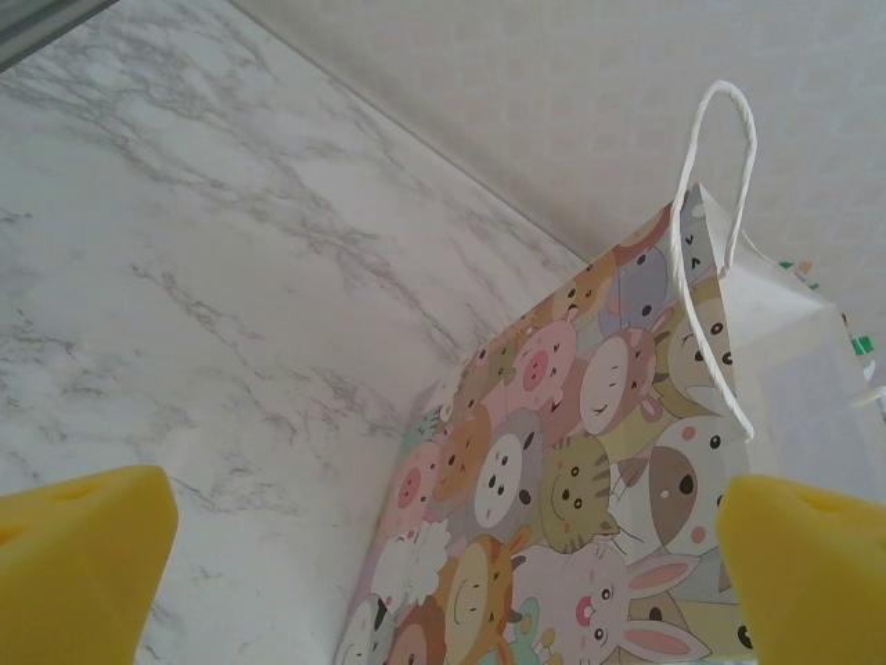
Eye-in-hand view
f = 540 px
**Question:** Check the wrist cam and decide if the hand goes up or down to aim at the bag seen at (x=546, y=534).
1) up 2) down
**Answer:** 2

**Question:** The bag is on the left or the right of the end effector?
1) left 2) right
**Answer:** 2

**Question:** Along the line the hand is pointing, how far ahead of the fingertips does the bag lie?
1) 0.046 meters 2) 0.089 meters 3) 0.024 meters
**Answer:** 2

